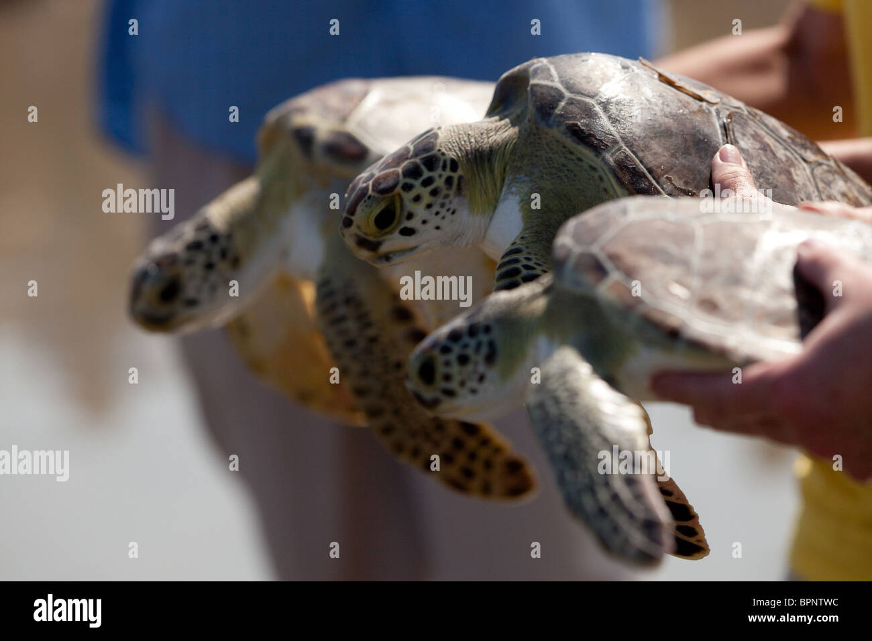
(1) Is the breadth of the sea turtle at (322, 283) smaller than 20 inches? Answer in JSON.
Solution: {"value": true}
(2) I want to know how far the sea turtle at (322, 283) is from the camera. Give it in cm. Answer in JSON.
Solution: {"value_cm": 68.4}
